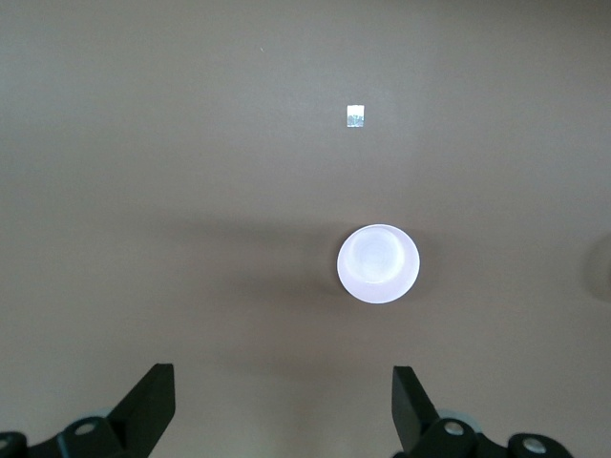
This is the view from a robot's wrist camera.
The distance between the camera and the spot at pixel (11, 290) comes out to 60.6 centimeters.
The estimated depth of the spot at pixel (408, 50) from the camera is 51.0 centimeters.
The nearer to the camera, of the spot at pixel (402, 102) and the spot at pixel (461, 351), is the spot at pixel (402, 102).
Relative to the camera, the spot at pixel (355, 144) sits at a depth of 54.2 centimeters.
